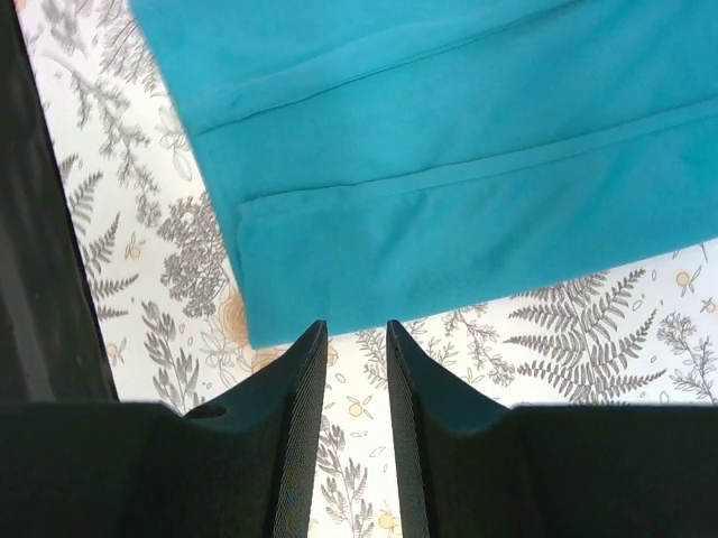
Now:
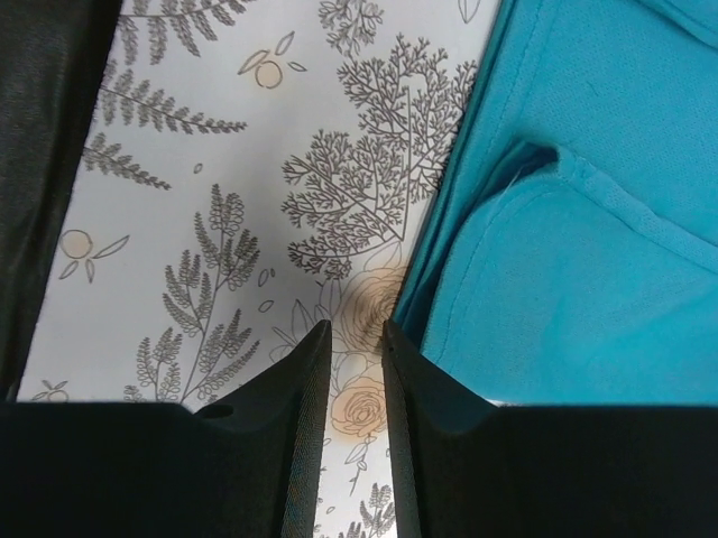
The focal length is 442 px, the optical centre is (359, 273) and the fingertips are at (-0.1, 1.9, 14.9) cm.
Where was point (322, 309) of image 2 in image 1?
[215, 331]
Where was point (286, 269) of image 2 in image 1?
[188, 321]
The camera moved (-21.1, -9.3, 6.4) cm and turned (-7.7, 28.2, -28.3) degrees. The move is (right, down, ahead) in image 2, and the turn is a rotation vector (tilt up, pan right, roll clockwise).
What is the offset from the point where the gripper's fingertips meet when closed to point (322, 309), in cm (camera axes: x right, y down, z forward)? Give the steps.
In image 1: (215, 331)
Lens distortion: small
With the camera's turn undone = (215, 331) rotated by (7.7, -28.2, 28.3) degrees = (-92, 111)
Shift in x = -92 − 322 = -414 px
Pixels from centre = -92 − 359 = -451 px
Depth = (focal length × move right − pixels from centre × move ahead) ÷ shift = (442 × (-21.1) − (-451) × 6.4) ÷ (-414) = (-9326.2 − (-2886.4)) ÷ (-414) = -6439.8 ÷ (-414) = 15.6 cm
Right of the camera = (x − centre x) × depth ÷ focal length = (322 − 359) × 15.6 ÷ 442 = -1.3 cm
Down from the camera = (y − centre y) × depth ÷ focal length = (309 − 273) × 15.6 ÷ 442 = 1.3 cm
From the fingertips = (right, down, depth) − fingertips = (-1.3, 1.3, 15.6) − (-0.1, 1.9, 14.9) = (-1.2, -0.6, 0.7) cm
Between the fingers? maybe
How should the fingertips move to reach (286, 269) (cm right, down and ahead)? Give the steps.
In image 1: (188, 321)
Lens distortion: small
With the camera's turn undone = (188, 321) rotated by (7.7, -28.2, 28.3) degrees = (-135, 75)
Shift in x = -135 − 286 = -421 px
Pixels from centre = -135 − 359 = -494 px
Depth = (focal length × move right − pixels from centre × move ahead) ÷ shift = (442 × (-21.1) − (-494) × 6.4) ÷ (-421) = (-9326.2 − (-3161.6)) ÷ (-421) = -6164.6 ÷ (-421) = 14.6 cm
Right of the camera = (x − centre x) × depth ÷ focal length = (286 − 359) × 14.6 ÷ 442 = -2.4 cm
Down from the camera = (y − centre y) × depth ÷ focal length = (269 − 273) × 14.6 ÷ 442 = -0.1 cm
From the fingertips = (right, down, depth) − fingertips = (-2.4, -0.1, 14.6) − (-0.1, 1.9, 14.9) = (-2.3, -2.0, -0.3) cm
Between the fingers? maybe
